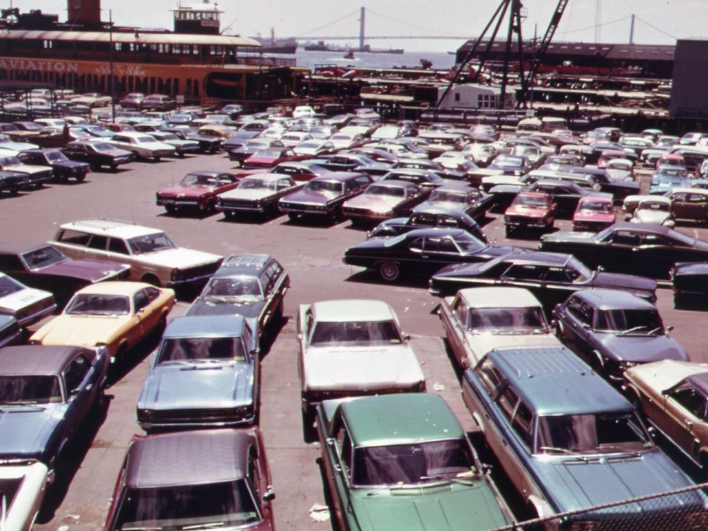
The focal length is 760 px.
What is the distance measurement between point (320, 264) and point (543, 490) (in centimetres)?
1248

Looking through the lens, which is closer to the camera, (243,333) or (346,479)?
(346,479)

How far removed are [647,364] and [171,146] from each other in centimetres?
3109

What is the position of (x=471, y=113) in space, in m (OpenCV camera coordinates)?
(9.07, -11.70, 58.70)

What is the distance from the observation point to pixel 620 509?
692cm

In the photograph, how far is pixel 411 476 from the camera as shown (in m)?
7.30

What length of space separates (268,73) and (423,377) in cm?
6070

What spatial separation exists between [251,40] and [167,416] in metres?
66.9

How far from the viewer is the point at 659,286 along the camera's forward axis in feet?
58.0

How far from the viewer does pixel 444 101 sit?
66.6 metres

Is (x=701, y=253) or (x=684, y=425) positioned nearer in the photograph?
(x=684, y=425)

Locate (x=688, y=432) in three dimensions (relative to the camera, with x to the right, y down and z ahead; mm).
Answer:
(3927, 1965, 8847)

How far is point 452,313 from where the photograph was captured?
42.4ft

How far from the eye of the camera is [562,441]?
7.83 meters

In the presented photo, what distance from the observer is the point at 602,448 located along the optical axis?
7.82 m

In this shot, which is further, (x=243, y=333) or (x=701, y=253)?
(x=701, y=253)

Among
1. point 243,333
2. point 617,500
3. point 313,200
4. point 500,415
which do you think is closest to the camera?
point 617,500

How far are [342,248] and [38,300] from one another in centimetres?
911

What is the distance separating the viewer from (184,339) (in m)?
10.7

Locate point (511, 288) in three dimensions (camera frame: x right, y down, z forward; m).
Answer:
(2.68, 0.39, 12.89)

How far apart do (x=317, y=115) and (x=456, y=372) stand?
155 feet

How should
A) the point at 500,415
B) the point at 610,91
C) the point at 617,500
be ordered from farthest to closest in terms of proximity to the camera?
1. the point at 610,91
2. the point at 500,415
3. the point at 617,500

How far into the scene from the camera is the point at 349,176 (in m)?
26.0
